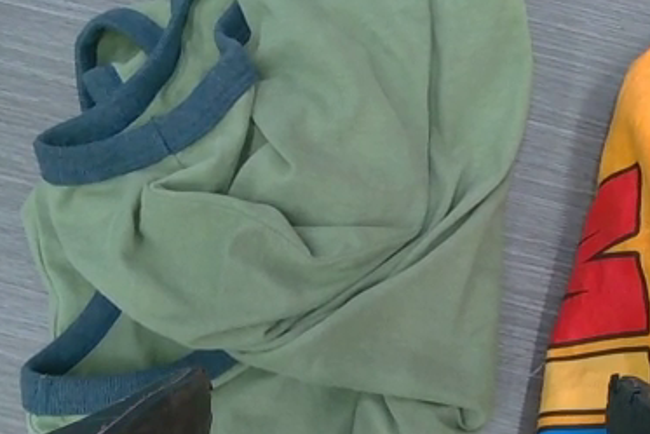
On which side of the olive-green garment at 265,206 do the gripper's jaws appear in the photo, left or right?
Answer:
right
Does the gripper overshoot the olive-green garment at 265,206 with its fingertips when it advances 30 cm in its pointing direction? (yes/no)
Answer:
yes
